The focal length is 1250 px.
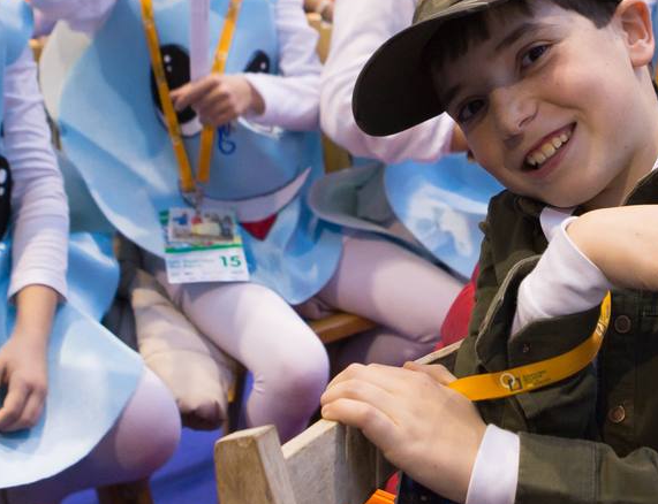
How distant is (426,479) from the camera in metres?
0.99

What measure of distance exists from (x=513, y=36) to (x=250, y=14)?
4.06 ft

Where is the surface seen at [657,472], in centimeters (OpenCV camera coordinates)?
(25, 17, 98)

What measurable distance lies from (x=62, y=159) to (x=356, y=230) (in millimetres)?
546

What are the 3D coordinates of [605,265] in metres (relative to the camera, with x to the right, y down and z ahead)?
(0.20, 0.01, 0.91)

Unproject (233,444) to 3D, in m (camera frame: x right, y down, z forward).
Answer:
(-0.06, 0.13, 0.83)

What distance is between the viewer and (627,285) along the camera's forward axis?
909 millimetres

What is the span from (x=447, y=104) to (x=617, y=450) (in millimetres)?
338

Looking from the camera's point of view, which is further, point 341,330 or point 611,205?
point 341,330

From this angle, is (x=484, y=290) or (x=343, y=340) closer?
(x=484, y=290)

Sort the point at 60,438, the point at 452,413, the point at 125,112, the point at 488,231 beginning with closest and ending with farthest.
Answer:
the point at 452,413, the point at 488,231, the point at 60,438, the point at 125,112

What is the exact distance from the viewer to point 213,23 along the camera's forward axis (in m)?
2.23

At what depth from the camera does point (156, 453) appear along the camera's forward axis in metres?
1.78

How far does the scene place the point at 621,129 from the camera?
110 centimetres

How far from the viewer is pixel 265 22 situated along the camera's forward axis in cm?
229

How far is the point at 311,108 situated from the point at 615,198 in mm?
1121

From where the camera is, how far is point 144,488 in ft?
6.71

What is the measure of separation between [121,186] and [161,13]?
31cm

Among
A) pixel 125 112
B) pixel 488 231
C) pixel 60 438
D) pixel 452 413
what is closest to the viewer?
pixel 452 413

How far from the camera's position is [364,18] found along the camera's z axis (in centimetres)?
220

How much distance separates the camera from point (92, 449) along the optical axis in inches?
67.5

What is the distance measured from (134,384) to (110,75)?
0.66 metres

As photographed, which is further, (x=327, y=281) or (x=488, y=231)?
(x=327, y=281)
